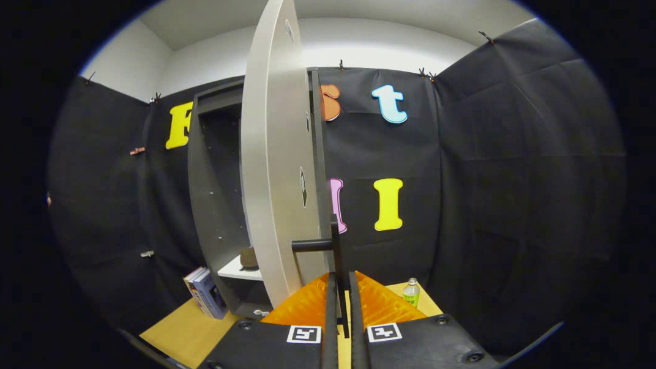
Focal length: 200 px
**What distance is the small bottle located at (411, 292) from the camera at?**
21.6 inches

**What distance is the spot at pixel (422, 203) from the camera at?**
40.1 inches

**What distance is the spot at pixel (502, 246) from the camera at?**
22.4 inches

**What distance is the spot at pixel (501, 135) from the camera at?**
22.4 inches

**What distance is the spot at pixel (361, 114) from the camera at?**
38.8 inches

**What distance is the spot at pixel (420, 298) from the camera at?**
24.8 inches

